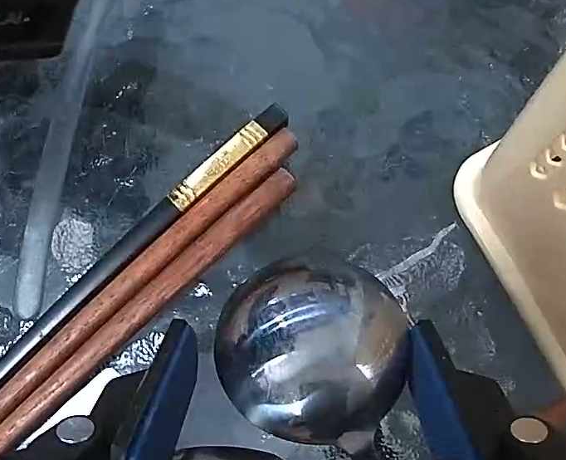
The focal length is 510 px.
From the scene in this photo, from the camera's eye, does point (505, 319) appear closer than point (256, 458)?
No

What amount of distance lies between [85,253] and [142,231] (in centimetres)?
1.9

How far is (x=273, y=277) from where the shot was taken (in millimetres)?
119

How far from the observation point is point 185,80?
0.513ft

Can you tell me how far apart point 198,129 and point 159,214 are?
30 mm

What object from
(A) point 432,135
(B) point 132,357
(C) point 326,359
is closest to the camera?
(C) point 326,359

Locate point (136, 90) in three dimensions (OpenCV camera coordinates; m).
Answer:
(-0.047, -0.044, 0.155)

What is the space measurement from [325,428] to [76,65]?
0.447ft

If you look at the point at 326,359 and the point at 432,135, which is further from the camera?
the point at 432,135

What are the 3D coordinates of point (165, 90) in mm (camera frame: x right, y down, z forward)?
(-37, -44, 155)

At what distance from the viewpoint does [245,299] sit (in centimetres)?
11.9

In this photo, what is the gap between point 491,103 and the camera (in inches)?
6.21

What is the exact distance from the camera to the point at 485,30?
0.17 m

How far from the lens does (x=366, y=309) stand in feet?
0.38

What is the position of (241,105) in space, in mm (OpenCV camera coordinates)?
(-13, -38, 154)

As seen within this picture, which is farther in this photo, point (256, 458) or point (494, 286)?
point (494, 286)

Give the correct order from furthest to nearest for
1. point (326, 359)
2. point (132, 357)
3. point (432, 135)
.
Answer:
1. point (432, 135)
2. point (132, 357)
3. point (326, 359)

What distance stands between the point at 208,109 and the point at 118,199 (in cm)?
3.9

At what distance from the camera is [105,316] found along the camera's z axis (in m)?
0.13

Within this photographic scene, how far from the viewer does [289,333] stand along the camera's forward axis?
112 mm

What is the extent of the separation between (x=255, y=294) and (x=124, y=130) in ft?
0.23

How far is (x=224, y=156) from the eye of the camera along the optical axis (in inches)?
5.62
